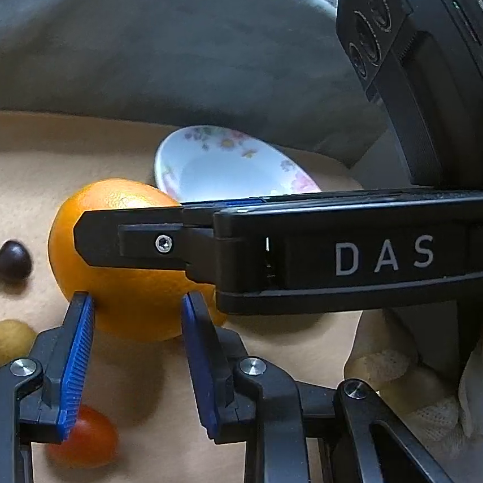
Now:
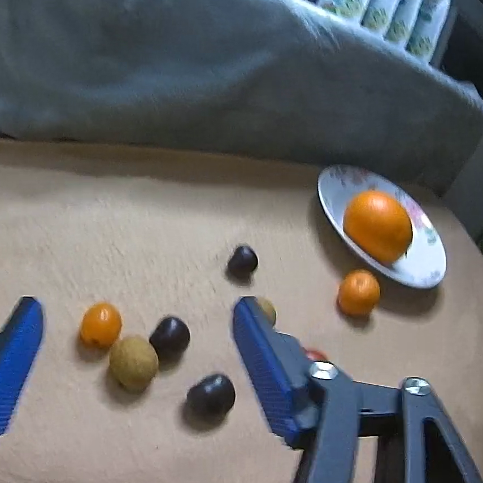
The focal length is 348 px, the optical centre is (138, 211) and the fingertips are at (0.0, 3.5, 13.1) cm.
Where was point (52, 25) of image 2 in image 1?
out of view
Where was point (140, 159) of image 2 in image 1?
out of view
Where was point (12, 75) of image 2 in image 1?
out of view
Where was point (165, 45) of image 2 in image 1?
out of view
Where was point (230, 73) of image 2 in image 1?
[27, 5]
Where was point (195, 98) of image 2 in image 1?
out of view
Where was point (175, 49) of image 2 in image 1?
out of view
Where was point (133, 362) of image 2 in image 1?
out of view
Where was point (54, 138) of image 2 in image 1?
out of view
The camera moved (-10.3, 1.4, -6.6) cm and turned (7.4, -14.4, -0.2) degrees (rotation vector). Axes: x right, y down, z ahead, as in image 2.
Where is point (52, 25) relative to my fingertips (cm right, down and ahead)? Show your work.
Same point in image 1: out of view, so can't triangulate
Depth ≈ 25.1 cm
Right of the camera ≈ -7.1 cm
Down from the camera ≈ -15.3 cm
From the fingertips = (right, down, depth) - fingertips = (-7.1, -15.3, 25.1) - (0.0, 3.5, 13.1) = (-7.1, -18.8, 12.0) cm
Between the fingers? no
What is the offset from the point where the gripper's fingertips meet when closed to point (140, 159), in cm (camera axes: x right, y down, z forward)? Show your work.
Same point in image 1: out of view, so can't triangulate
Depth ≈ 33.5 cm
Right of the camera = (x - centre x) * depth / focal length = (140 - 138) * 33.5 / 348 = 0.2 cm
Down from the camera = (y - centre y) * depth / focal length = (159 - 211) * 33.5 / 348 = -5.0 cm
From the fingertips = (right, down, depth) - fingertips = (0.2, -5.0, 33.5) - (0.0, 3.5, 13.1) = (0.2, -8.5, 20.4) cm
Between the fingers? no
